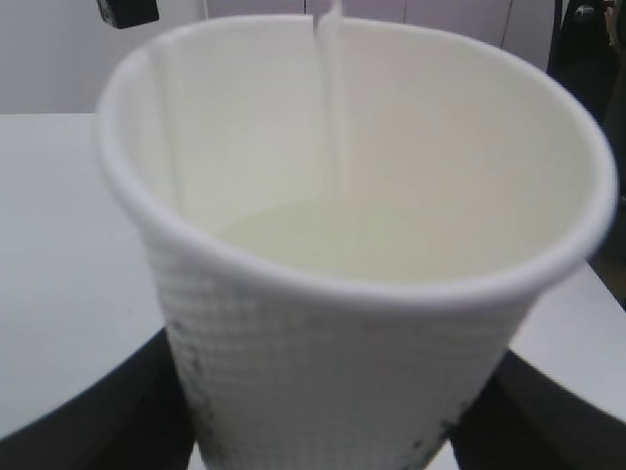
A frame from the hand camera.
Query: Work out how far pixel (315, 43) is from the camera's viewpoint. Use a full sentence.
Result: The camera sees pixel (315, 43) at a depth of 112 mm.
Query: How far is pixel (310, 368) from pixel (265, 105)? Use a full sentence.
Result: Pixel (310, 368) and pixel (265, 105) are 70 mm apart.
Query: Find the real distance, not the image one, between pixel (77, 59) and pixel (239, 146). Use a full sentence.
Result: The distance from pixel (77, 59) to pixel (239, 146) is 708 mm.
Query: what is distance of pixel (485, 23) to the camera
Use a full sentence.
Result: Pixel (485, 23) lies at roughly 1145 mm from the camera.
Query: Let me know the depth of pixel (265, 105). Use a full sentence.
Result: Looking through the camera, pixel (265, 105) is about 114 mm away.
